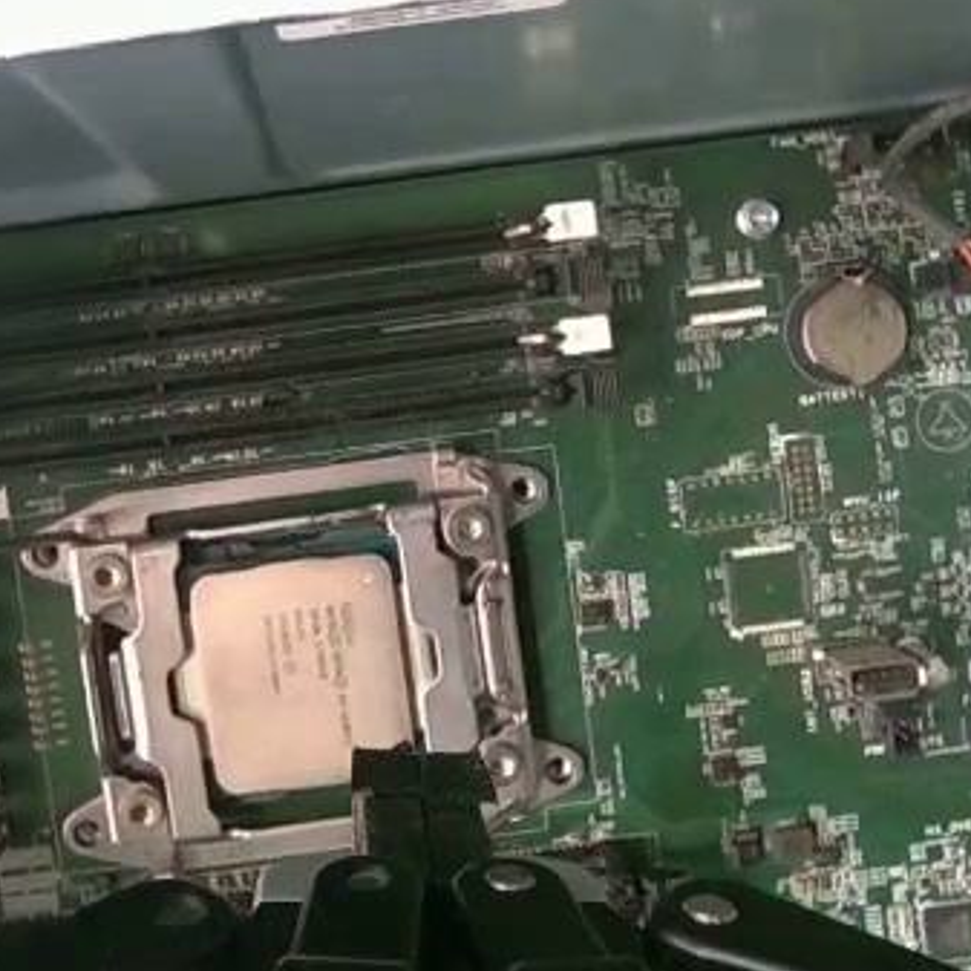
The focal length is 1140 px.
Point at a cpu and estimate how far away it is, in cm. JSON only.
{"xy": [289, 667], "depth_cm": 22.0}
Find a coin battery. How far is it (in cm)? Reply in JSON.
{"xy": [848, 329], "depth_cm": 22.2}
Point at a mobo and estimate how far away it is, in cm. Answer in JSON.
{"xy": [727, 525], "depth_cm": 22.8}
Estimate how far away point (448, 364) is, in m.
0.225
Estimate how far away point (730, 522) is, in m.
0.228
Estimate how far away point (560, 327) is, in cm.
21.1
